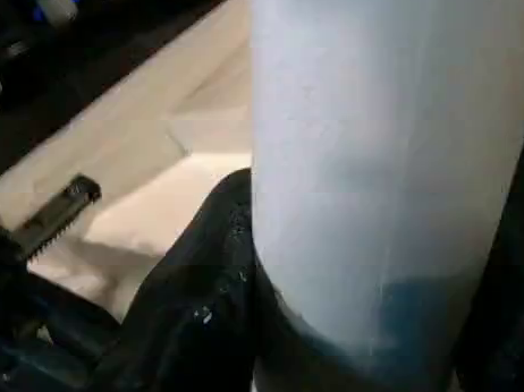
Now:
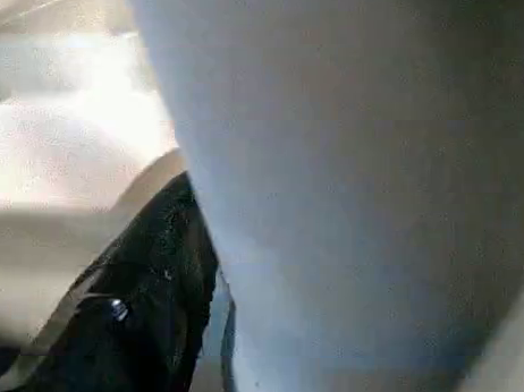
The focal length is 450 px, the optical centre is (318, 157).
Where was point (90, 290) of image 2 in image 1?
on the gripper
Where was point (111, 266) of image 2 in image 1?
on the gripper
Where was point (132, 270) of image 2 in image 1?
on the gripper
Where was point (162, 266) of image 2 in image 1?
on the gripper
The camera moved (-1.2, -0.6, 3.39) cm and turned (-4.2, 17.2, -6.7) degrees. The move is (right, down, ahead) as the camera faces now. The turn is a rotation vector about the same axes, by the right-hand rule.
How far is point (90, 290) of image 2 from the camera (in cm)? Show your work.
In image 1: it moves with the camera, so can't triangulate
Estimated depth: about 6.2 cm
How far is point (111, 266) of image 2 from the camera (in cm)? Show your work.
In image 1: it moves with the camera, so can't triangulate
Estimated depth: about 6.5 cm
